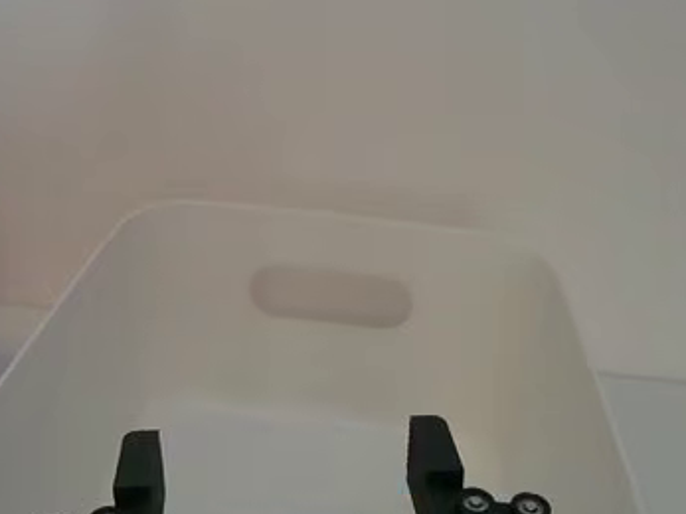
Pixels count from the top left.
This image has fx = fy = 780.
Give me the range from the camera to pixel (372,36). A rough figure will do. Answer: approx. 0.38 m
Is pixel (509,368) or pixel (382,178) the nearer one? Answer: pixel (509,368)
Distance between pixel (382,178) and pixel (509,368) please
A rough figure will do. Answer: approx. 0.12 m
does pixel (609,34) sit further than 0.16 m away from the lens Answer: yes
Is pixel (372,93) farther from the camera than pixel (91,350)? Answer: yes
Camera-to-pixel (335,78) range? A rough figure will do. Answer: approx. 0.39 m
